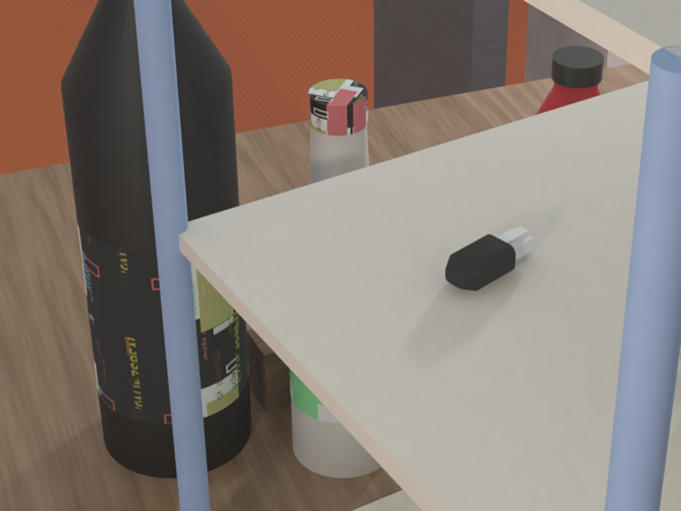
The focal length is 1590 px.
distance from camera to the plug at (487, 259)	66.7 cm.
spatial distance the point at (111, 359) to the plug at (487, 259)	28.7 cm.
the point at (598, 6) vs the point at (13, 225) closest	The point at (598, 6).
